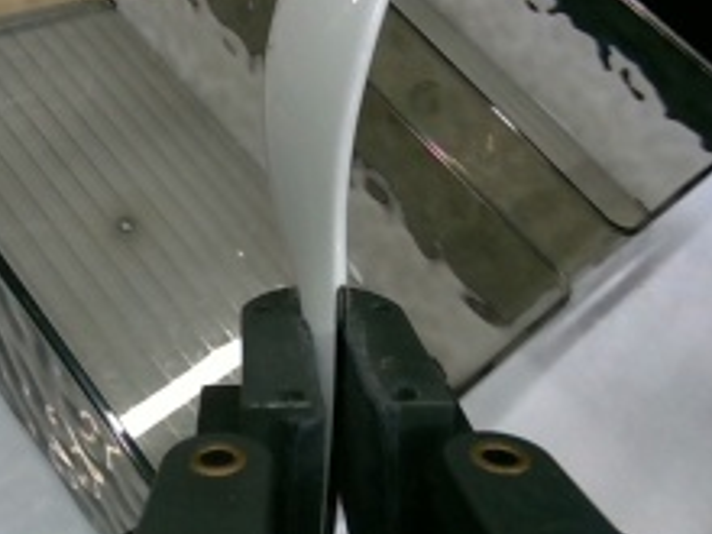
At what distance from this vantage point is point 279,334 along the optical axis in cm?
9.5

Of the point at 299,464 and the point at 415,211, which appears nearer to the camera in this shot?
the point at 299,464

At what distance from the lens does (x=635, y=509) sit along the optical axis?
0.984 ft

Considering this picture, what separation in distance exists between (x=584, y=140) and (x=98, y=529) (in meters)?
0.342

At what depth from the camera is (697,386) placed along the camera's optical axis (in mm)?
356

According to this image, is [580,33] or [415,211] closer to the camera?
[415,211]

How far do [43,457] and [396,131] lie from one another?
0.167 meters

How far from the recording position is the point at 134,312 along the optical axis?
253mm

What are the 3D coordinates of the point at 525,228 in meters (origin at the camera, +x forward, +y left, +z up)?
(0.292, -0.066, 0.015)

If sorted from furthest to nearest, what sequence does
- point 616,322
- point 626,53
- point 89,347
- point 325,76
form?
point 626,53, point 616,322, point 89,347, point 325,76

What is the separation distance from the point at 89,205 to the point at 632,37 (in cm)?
29.1

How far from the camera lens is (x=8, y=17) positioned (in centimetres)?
30.9

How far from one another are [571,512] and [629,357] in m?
0.306

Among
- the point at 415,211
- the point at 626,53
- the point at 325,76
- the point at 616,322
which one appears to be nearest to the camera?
the point at 325,76

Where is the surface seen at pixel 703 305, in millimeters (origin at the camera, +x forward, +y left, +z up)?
(393, -179, -21)

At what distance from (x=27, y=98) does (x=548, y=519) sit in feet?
0.960

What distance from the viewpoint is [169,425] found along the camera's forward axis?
23.4 centimetres

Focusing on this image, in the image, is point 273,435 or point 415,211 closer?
point 273,435

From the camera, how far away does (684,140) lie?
1.278 feet

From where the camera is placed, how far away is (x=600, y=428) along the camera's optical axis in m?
0.317

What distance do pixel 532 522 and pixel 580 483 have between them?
0.835 ft

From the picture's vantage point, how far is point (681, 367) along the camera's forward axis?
359mm

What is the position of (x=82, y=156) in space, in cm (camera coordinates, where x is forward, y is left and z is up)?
(28.4, 11.5, 4.6)
